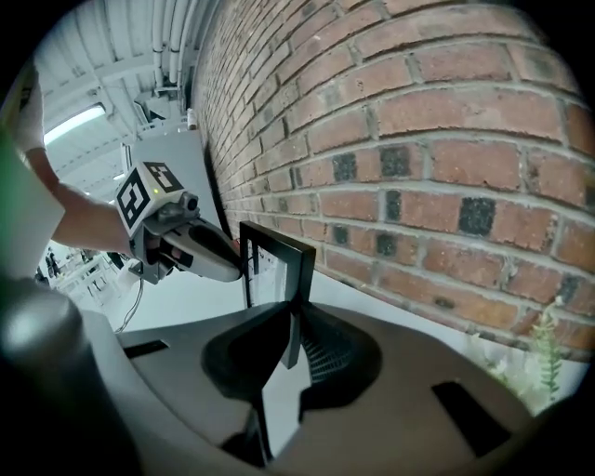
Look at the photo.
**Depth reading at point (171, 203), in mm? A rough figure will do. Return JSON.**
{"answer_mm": 148}

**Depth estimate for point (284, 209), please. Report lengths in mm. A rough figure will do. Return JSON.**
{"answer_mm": 373}

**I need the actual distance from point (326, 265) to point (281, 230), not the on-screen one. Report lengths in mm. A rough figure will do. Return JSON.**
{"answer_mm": 184}

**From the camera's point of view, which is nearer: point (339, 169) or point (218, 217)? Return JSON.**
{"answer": "point (339, 169)"}

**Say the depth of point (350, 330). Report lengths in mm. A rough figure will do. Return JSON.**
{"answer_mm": 65}

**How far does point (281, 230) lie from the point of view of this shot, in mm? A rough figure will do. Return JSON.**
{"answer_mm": 429}

